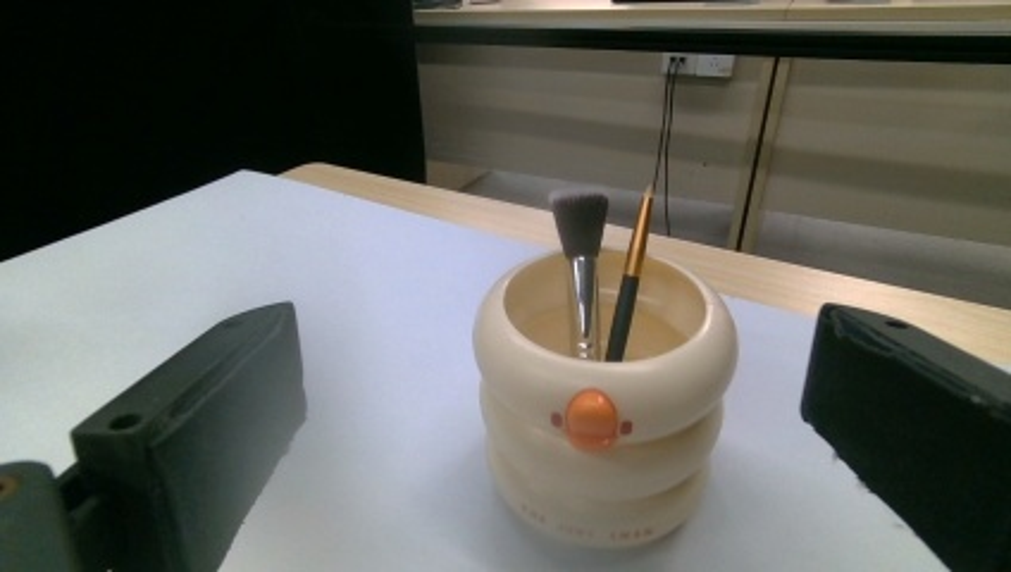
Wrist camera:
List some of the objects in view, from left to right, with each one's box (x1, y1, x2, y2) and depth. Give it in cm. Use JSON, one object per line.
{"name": "cream ceramic cup", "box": [475, 250, 737, 548], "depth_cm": 18.5}
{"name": "makeup brush", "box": [551, 191, 608, 360], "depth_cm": 21.9}
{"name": "white power outlet", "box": [660, 52, 734, 79], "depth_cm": 130.3}

